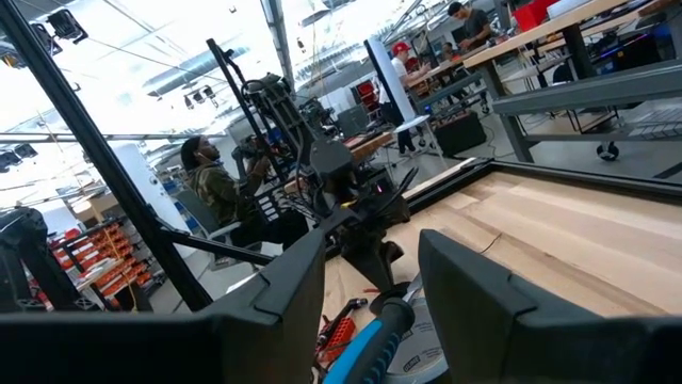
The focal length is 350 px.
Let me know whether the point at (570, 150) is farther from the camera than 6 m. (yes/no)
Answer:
No
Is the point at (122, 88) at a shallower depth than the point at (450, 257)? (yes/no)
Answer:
No
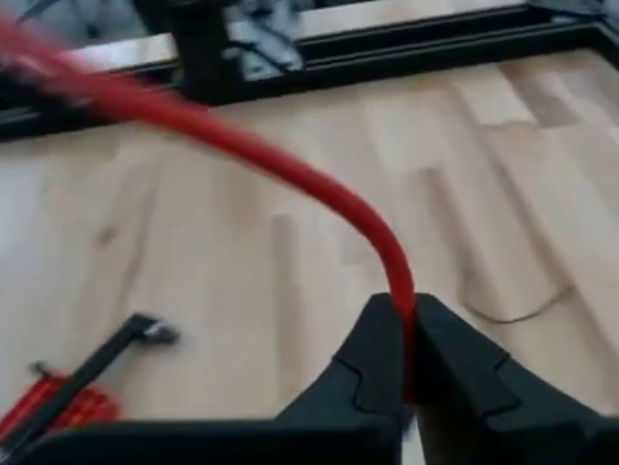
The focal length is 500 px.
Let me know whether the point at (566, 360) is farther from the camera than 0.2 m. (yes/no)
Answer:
Yes
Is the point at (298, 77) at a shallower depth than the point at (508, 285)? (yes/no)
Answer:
No
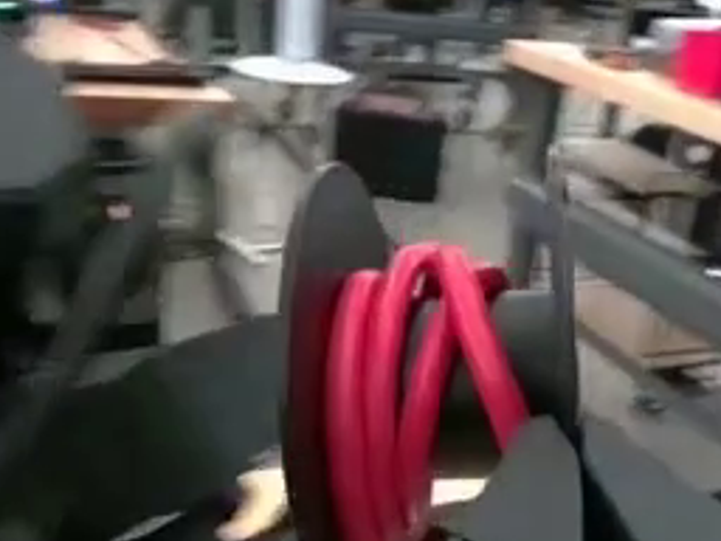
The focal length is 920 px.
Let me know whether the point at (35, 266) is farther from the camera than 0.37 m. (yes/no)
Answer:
No
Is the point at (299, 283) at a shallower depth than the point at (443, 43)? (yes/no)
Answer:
Yes
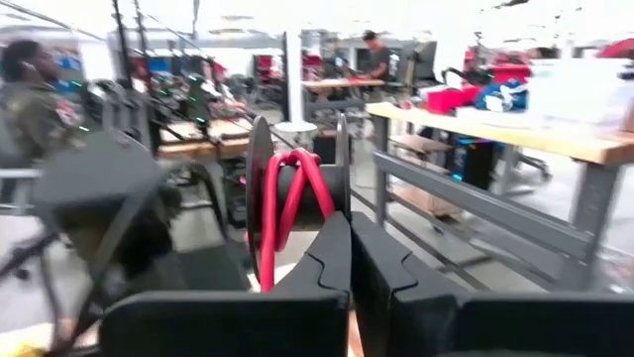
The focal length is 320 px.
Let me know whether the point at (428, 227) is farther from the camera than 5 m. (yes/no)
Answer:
No
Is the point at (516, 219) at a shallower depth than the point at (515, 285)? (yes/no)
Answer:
Yes
